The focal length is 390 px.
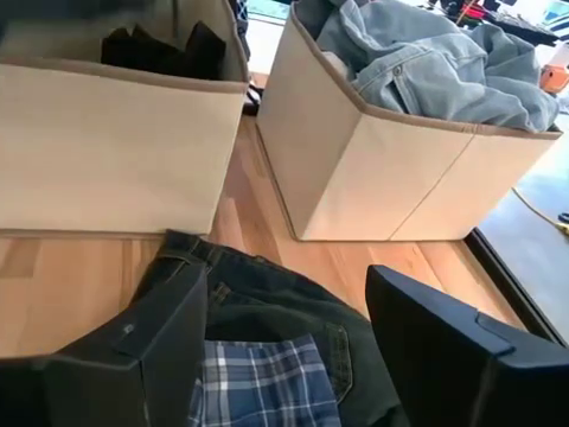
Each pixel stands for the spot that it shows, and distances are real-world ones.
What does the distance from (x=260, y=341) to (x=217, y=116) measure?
0.202 metres

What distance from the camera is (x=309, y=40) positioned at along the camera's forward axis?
0.474m

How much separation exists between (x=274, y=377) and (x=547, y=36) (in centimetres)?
336.6

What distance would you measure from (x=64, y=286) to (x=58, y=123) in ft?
0.531

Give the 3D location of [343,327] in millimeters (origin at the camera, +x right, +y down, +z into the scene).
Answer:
(51, 100, 340)

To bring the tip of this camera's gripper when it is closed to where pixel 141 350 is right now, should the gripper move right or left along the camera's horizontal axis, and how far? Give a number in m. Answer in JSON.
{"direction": "left", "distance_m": 0.026}

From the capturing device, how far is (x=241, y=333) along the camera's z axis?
1.088 ft

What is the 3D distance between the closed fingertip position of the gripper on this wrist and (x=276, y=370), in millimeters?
211

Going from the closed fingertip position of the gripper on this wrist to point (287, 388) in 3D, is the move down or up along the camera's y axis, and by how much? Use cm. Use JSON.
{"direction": "down", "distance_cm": 11.2}

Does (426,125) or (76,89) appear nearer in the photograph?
(76,89)

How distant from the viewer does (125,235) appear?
0.434 meters

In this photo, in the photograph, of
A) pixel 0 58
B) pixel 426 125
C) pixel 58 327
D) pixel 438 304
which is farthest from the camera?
pixel 426 125

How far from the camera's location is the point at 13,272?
1.184 feet

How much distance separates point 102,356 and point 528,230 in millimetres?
2850

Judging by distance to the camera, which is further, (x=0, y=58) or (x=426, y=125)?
(x=426, y=125)

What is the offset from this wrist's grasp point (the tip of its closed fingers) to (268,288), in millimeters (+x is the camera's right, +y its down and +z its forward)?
(-19, 54, 257)

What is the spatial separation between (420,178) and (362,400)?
266 millimetres

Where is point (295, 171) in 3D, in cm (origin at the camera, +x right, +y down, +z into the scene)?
(1.4, -5.7, 52.4)

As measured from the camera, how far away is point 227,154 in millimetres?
382

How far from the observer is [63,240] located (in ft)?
1.329

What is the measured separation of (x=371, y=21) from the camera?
596 mm

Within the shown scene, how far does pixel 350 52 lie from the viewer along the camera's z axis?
49.0cm

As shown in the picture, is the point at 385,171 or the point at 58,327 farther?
the point at 385,171

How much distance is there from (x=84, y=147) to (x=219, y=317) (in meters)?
0.196

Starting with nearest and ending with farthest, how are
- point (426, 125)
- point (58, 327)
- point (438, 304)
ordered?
point (438, 304)
point (58, 327)
point (426, 125)

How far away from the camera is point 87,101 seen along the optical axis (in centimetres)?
30.3

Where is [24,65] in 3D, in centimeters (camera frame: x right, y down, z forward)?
(-19.5, -11.1, 27.2)
